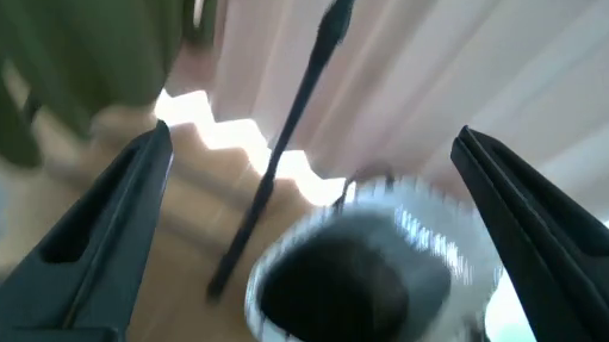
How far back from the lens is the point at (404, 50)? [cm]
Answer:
About 74.0 cm
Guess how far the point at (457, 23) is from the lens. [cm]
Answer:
About 65.5 cm
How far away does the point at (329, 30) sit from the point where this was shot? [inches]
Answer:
About 17.5 in
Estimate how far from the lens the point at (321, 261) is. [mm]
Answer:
About 1060 mm
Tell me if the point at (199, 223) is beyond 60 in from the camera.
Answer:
No
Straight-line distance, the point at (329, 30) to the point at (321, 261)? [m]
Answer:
About 0.738 m
